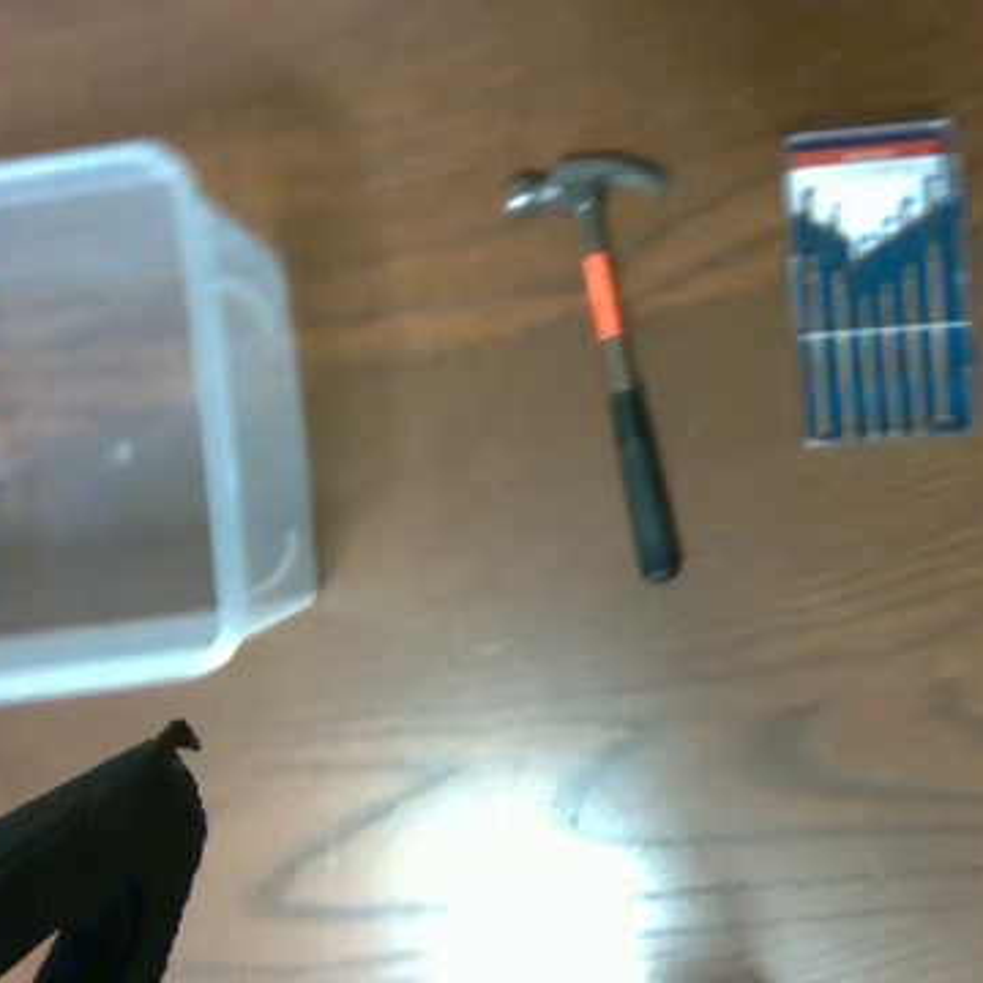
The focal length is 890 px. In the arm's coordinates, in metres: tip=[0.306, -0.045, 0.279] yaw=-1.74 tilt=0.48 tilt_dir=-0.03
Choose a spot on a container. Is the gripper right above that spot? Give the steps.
Container: at (31, 503)
Spot straight below the gripper: (665, 600)
Gap right in the picture ≈ -0.291 m
Gap up in the picture ≈ 0.041 m
Picture right, in the arm's axes = (cos(yaw), sin(yaw)) = (cos(-1.74), sin(-1.74)) = (-0.168, -0.986)
Picture up, in the arm's axes = (-sin(yaw), cos(yaw)) = (0.986, -0.168)
Move = gap right × picture right + gap up × picture up = -0.291 × (-0.168, -0.986) + 0.041 × (0.986, -0.168) = (0.089, 0.280) m
New position = tip + move = (0.306, -0.045) + (0.089, 0.280) = (0.395, 0.235) m
Distance to move = √(0.089² + 0.280²) = 0.294 m
Lined up (within 0.02 m)? 0.294 ≥ 0.02, so no
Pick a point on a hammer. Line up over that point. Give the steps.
Hammer: at (572, 189)
Spot straight below the gripper: (665, 600)
Gap right in the picture ≈ -0.040 m
Gap up in the picture ≈ 0.176 m
Picture right, in the arm's axes = (cos(yaw), sin(yaw)) = (cos(-1.74), sin(-1.74)) = (-0.168, -0.986)
Picture up, in the arm's axes = (-sin(yaw), cos(yaw)) = (0.986, -0.168)
Move = gap right × picture right + gap up × picture up = -0.040 × (-0.168, -0.986) + 0.176 × (0.986, -0.168) = (0.180, 0.010) m
New position = tip + move = (0.306, -0.045) + (0.180, 0.010) = (0.486, -0.035) m
Distance to move = √(0.180² + 0.010²) = 0.180 m
Lined up already (within 0.02 m)? 0.180 ≥ 0.02, so no
